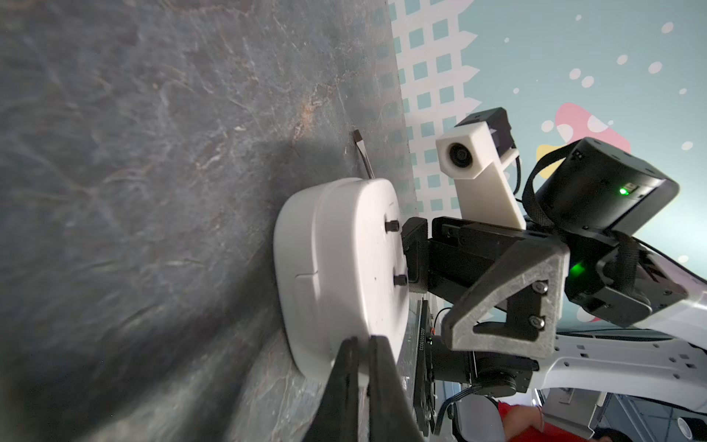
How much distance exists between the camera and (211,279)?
0.078 meters

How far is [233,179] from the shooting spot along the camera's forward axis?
0.293 ft

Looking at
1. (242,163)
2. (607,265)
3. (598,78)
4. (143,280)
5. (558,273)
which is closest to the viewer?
(143,280)

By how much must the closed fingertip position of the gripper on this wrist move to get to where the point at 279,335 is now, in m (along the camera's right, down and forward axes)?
(-0.032, -0.003, 0.009)

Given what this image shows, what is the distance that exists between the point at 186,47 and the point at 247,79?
2.5 cm

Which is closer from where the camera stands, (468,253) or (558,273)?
(558,273)

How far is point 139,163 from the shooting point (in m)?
0.062

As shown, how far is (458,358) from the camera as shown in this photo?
1.281 feet

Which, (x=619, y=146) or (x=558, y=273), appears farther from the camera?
(x=619, y=146)

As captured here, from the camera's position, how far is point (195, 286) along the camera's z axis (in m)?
0.073

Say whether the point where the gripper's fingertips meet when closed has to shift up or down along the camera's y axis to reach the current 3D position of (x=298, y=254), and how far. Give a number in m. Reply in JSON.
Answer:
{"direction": "up", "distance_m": 0.036}

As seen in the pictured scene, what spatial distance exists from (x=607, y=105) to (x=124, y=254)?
2.411 feet

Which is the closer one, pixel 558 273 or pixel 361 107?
pixel 558 273

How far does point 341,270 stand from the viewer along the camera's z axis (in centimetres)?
9.3

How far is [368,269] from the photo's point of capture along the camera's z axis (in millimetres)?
99

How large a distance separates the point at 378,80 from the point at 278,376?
12.83 inches

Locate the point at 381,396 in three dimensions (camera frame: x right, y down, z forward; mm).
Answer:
(7, 46, 67)

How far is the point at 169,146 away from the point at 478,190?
198 millimetres

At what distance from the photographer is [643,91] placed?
1.538 ft

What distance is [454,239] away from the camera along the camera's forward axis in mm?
228

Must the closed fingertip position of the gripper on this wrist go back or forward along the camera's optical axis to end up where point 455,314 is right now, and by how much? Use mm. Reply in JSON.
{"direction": "forward", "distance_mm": 48}

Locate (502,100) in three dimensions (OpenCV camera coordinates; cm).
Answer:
(31.7, -23.2, 53.4)

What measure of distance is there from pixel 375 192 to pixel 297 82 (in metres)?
0.074

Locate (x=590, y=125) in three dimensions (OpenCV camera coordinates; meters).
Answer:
(0.484, -0.171, 0.508)

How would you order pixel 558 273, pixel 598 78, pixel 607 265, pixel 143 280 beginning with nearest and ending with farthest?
pixel 143 280
pixel 558 273
pixel 607 265
pixel 598 78

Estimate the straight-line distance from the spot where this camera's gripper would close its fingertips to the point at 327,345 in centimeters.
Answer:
1.2

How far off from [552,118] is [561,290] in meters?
0.529
